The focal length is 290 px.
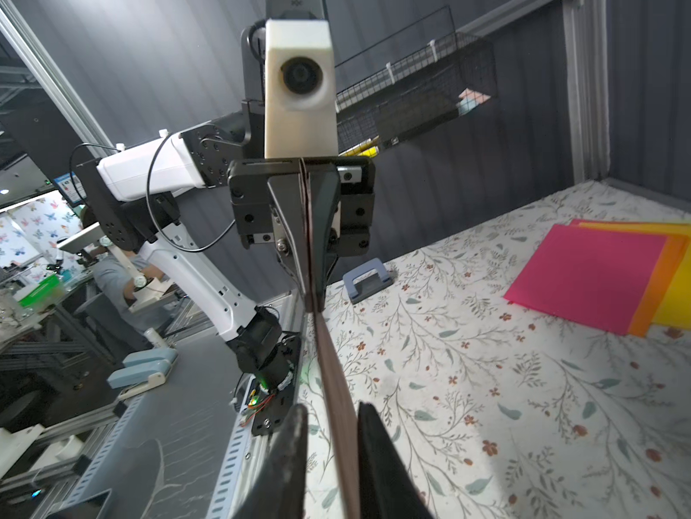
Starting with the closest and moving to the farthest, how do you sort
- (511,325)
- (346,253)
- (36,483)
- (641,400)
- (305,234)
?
(305,234), (346,253), (641,400), (511,325), (36,483)

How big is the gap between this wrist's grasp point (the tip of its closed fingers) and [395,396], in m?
0.384

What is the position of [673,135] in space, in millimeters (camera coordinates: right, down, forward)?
(573, -202, 525)

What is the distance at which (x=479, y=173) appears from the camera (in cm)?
71.3

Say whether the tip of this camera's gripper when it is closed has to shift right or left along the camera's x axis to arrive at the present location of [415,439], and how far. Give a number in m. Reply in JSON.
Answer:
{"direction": "right", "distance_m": 0.093}

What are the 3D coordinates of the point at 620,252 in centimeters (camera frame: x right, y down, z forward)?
(43.9, -1.1, 48.0)

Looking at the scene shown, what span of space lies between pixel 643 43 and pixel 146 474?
1.127 m

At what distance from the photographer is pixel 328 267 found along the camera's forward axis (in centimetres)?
17.2

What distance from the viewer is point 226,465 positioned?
46.5cm

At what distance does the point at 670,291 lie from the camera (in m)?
0.401

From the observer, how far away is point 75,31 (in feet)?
1.849

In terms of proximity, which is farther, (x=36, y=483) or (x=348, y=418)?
(x=36, y=483)

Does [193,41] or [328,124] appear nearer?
[328,124]

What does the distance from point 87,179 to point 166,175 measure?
0.124 m

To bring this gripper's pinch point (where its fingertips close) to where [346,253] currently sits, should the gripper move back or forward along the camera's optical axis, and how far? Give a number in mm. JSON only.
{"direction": "forward", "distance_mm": 123}

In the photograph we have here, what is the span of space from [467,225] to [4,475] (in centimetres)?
128.3

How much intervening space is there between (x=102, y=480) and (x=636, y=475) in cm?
81.0

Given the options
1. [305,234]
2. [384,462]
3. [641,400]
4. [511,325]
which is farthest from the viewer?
[511,325]

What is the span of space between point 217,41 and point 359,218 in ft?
1.986

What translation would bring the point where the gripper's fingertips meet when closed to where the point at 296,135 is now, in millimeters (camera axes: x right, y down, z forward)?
(-27, -119, 78)

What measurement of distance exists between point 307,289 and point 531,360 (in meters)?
0.394

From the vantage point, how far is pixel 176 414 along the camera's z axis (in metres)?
0.614

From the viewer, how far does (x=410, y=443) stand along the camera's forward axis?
0.382m

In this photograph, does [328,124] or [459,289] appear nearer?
[328,124]

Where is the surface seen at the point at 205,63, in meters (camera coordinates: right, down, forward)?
(-0.296, -0.386, 0.598)

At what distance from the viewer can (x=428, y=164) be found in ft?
2.303

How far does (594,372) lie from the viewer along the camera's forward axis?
0.362 m
